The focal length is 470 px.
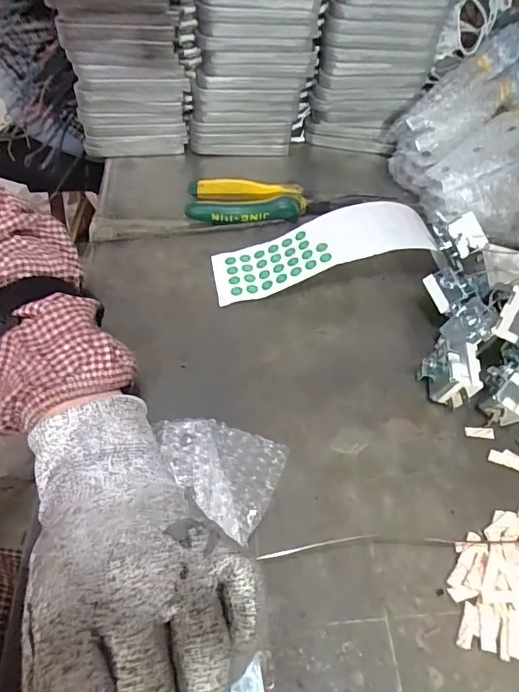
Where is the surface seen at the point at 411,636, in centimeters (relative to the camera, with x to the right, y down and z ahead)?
(8.0, 15.3, 24.6)

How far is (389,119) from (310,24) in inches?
4.83

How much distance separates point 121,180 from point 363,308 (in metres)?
0.31

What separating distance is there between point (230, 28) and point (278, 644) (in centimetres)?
48.5

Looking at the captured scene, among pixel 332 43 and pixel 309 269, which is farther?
pixel 332 43

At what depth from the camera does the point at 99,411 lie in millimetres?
244

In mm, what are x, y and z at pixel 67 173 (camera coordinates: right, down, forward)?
(-434, -389, 1054)

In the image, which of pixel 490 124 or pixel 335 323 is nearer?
pixel 335 323

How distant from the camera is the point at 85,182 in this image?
105.5cm

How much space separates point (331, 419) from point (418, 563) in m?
0.10

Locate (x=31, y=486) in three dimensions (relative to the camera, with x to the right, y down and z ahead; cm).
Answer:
(-50.4, 31.0, 103.1)

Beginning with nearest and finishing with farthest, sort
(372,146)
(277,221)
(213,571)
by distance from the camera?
(213,571)
(277,221)
(372,146)

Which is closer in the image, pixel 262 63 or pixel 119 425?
pixel 119 425

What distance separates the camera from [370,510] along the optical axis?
0.932 feet

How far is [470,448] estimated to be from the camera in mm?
309

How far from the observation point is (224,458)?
28.1 centimetres

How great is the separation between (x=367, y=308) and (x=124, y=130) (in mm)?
326

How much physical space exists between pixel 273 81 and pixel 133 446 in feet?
1.28

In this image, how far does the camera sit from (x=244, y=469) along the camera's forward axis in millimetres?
278

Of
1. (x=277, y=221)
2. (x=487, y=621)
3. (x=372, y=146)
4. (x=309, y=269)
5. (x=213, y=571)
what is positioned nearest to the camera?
(x=213, y=571)

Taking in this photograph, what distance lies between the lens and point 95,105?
47.9 cm

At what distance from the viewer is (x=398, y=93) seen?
473 millimetres

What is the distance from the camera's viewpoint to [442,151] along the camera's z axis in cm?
44.9
